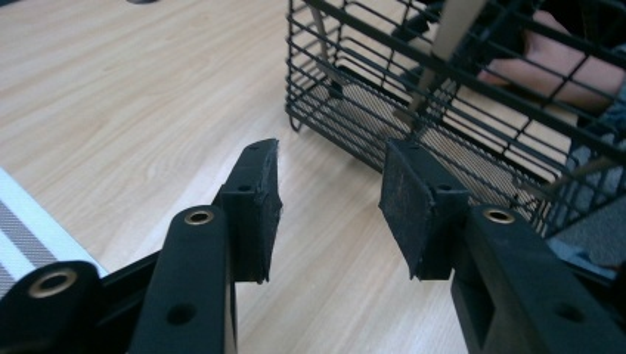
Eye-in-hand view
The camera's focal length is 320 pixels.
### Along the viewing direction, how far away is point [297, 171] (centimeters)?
I'd estimate 26.8 centimeters.

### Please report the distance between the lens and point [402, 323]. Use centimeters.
Estimated at 20.5 centimeters.

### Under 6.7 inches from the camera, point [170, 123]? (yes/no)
No

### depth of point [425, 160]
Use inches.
It's about 3.8 inches away.

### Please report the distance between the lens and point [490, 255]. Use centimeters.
6.4 centimeters, roughly.

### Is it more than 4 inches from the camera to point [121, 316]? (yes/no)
No

